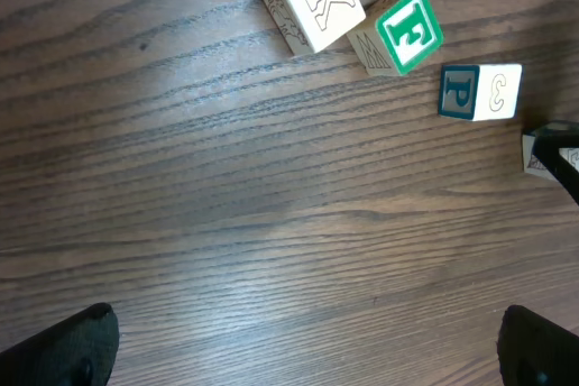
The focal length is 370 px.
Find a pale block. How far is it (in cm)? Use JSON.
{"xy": [479, 86], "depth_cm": 19.4}
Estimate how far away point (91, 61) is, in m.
0.154
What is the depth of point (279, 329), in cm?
23.3
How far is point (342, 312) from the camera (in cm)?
24.7
